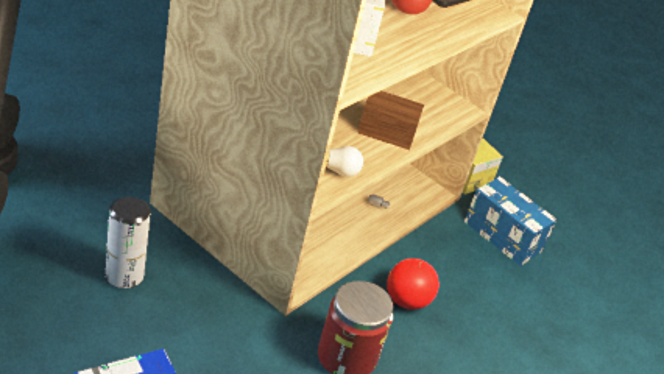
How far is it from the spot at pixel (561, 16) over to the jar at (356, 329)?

Approx. 134 centimetres.

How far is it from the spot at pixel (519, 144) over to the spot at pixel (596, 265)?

Approx. 34 centimetres.

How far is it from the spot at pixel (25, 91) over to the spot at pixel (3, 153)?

Approx. 22 centimetres.

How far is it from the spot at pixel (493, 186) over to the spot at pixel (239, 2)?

Approx. 61 centimetres.

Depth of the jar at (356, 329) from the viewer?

Approx. 127 centimetres.

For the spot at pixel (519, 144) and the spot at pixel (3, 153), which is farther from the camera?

The spot at pixel (519, 144).

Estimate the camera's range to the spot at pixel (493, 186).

Approx. 161 centimetres.

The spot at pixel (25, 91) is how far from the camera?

Approx. 169 centimetres.

